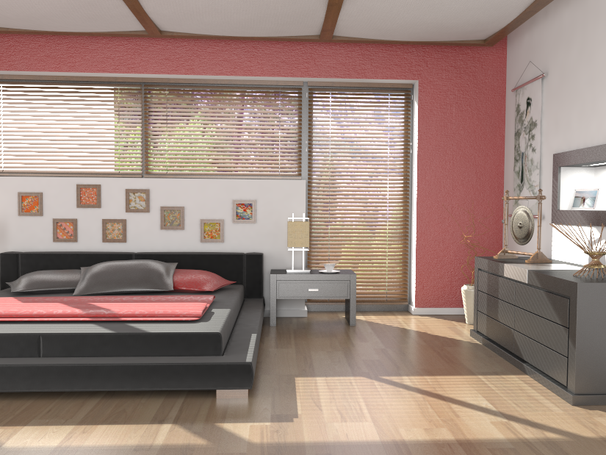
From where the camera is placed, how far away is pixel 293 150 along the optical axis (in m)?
5.97

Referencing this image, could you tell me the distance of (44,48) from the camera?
18.6ft

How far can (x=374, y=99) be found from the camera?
19.5 ft

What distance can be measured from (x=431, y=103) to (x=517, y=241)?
70.2 inches

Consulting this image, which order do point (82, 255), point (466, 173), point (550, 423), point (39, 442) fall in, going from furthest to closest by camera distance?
point (466, 173) > point (82, 255) > point (550, 423) > point (39, 442)

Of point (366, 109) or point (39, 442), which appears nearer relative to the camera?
point (39, 442)

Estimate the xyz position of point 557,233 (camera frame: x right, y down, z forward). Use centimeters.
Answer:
(186, 4, 469)

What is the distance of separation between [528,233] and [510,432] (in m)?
1.96

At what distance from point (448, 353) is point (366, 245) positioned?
1.92m

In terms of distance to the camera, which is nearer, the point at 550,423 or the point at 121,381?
the point at 550,423

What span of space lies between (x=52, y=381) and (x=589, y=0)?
3.97 m

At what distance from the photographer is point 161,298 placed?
438cm

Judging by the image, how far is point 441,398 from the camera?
129 inches

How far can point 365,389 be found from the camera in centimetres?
343

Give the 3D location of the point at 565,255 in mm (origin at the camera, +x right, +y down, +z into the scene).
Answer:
(1863, 198, 4547)

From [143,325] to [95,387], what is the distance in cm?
46

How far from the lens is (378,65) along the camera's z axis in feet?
19.0

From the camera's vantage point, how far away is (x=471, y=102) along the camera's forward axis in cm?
582

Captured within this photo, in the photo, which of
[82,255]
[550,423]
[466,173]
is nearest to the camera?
[550,423]

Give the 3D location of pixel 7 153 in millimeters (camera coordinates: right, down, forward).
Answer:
(-2632, -660, 5929)

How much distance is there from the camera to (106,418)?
2976mm

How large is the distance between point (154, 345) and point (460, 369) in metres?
1.79
